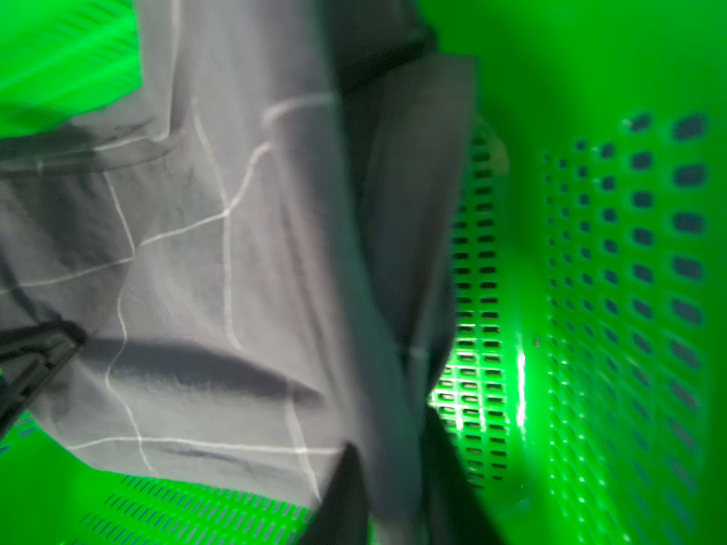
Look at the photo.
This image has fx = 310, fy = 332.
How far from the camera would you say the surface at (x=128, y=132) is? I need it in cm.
around 14 cm

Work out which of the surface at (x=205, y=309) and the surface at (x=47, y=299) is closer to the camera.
the surface at (x=205, y=309)

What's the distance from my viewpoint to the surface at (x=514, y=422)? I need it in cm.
around 14 cm

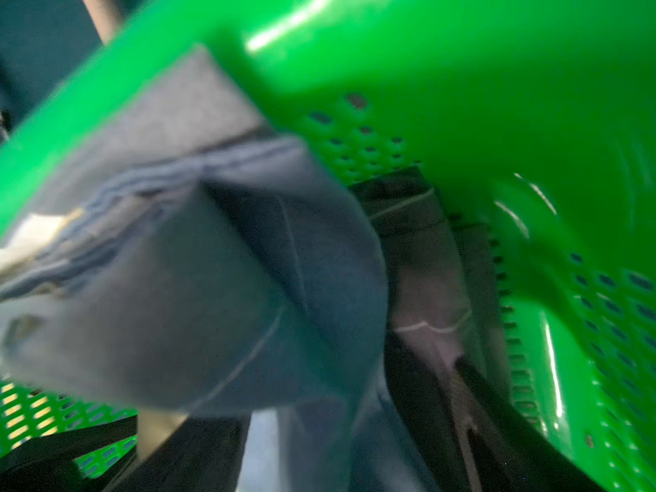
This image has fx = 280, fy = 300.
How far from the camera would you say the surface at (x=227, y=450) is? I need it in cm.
around 9 cm

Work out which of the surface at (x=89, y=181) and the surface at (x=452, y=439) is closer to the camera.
the surface at (x=89, y=181)

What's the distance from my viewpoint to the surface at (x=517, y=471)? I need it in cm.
around 6 cm

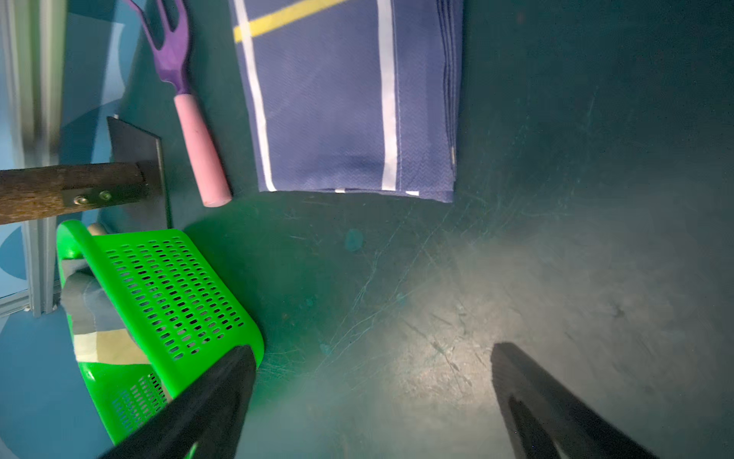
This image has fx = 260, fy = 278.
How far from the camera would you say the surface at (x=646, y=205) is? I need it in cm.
around 11 cm

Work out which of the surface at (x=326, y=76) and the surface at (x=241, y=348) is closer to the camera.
the surface at (x=241, y=348)

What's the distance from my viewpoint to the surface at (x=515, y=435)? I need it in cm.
around 8 cm

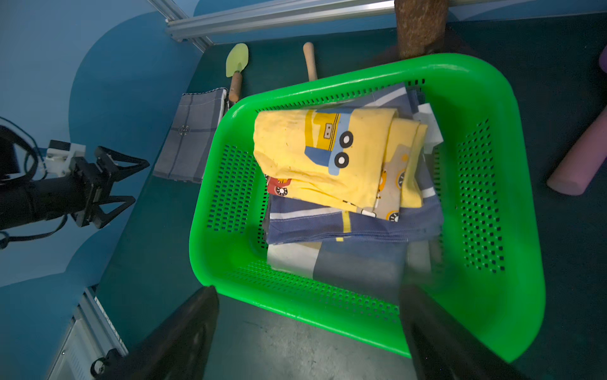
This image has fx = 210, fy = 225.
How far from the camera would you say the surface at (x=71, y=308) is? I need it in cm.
around 56 cm

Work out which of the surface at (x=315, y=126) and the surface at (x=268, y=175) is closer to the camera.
the surface at (x=315, y=126)

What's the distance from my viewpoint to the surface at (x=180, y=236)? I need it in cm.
around 47 cm

